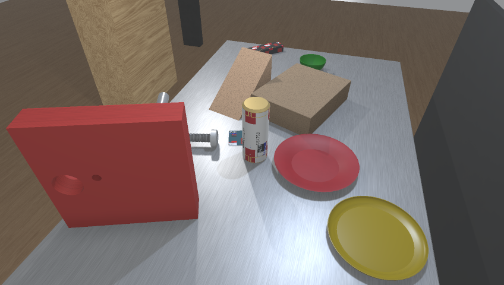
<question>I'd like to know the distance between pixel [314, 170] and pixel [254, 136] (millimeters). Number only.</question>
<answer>144</answer>
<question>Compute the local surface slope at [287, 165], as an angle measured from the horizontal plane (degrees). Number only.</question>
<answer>24</answer>
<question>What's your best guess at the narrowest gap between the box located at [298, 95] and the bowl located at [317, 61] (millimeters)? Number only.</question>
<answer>46</answer>
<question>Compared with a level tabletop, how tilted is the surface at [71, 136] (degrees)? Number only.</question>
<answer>90</answer>
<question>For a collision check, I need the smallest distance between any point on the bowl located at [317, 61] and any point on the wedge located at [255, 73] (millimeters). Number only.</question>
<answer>147</answer>
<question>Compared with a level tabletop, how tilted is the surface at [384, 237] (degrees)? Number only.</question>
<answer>0</answer>
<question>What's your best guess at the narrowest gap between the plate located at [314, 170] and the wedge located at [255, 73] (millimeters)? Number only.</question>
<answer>143</answer>
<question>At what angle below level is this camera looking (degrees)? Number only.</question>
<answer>40</answer>
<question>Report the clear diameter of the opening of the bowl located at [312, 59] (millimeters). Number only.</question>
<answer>77</answer>
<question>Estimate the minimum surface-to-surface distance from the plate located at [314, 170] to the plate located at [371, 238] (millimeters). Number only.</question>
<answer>20</answer>
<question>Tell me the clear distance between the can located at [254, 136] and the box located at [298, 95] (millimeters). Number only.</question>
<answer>95</answer>
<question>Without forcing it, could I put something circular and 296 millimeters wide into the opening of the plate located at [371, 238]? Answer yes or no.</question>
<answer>no</answer>
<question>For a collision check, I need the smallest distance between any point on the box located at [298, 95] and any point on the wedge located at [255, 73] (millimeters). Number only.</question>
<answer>8</answer>
